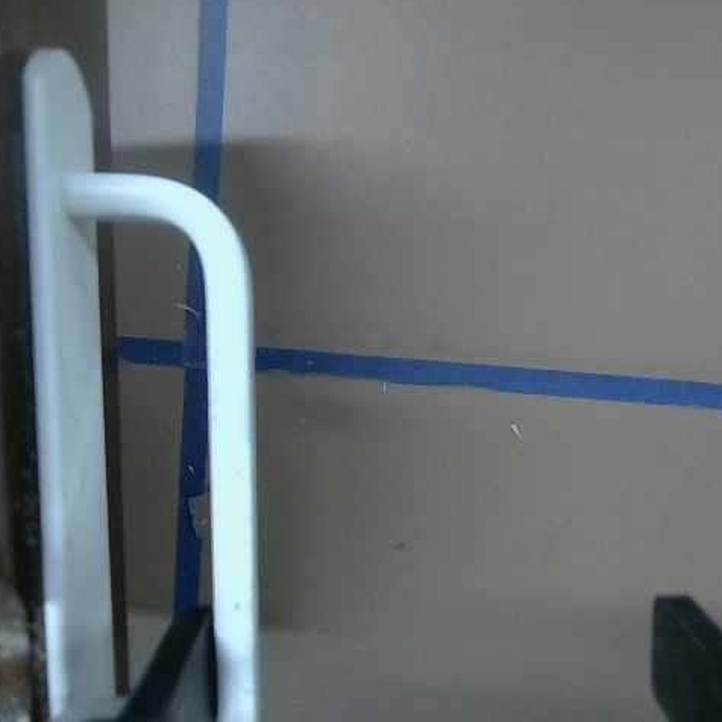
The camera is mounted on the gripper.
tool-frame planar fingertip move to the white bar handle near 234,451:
left 3.9 cm, up 4.5 cm
